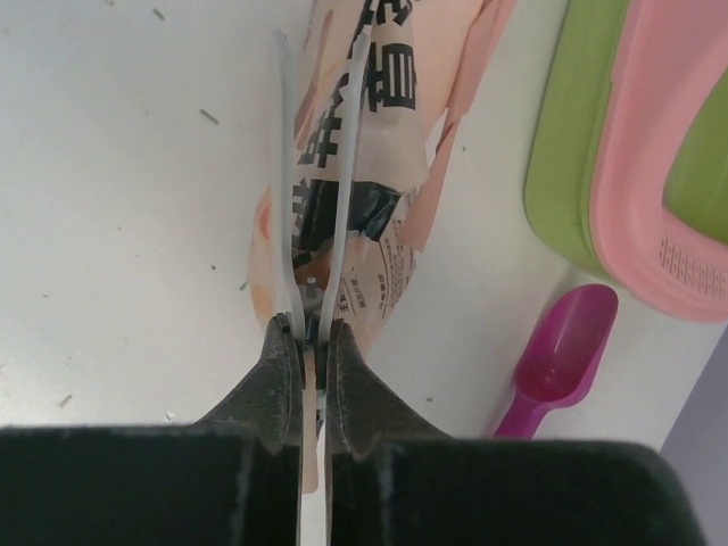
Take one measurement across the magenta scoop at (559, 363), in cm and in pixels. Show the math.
Real span ≈ 6.1 cm
Endpoints: (524, 351), (594, 376)
Apparent span = √((594 - 524)² + (376 - 351)²) = 74 px
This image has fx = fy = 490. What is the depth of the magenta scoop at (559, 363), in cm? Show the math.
Distance = focal length × real span / apparent span = 490 × 6.1 / 74 = 40.4 cm
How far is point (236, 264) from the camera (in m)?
0.311
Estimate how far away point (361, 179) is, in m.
0.161
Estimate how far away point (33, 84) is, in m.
0.250
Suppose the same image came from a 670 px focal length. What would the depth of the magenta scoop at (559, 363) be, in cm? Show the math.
Distance = focal length × real span / apparent span = 670 × 6.1 / 74 = 55.2 cm
